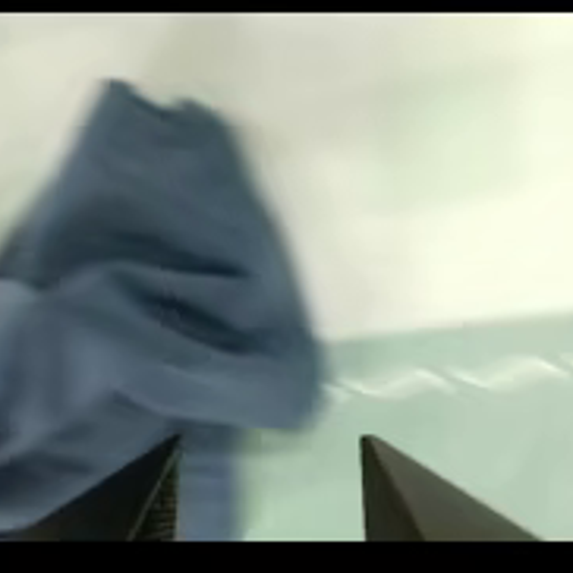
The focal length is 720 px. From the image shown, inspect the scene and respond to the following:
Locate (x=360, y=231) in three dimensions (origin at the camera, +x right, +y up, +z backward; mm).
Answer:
(24, 18, -240)

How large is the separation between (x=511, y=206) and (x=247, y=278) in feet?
0.30

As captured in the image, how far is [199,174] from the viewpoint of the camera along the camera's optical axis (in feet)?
0.82

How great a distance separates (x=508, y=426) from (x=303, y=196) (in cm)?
10.5

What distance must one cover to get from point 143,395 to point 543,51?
17.7cm

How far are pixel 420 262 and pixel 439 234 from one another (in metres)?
0.01

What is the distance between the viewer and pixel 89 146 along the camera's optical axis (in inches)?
10.12

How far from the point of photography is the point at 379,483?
0.17 metres

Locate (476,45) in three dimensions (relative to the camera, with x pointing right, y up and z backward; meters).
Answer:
(0.055, 0.070, -0.215)

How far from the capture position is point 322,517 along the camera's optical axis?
27.9cm

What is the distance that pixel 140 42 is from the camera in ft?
0.80

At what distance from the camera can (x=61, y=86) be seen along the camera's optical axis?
10.07 inches

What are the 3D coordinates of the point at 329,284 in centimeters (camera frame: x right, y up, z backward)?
(1.5, 0.0, -24.9)

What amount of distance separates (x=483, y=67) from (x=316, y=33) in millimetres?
51

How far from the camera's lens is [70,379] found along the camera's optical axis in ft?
0.90

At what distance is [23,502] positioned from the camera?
298 mm

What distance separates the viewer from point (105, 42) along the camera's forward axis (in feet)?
0.81

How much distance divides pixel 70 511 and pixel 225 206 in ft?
0.45
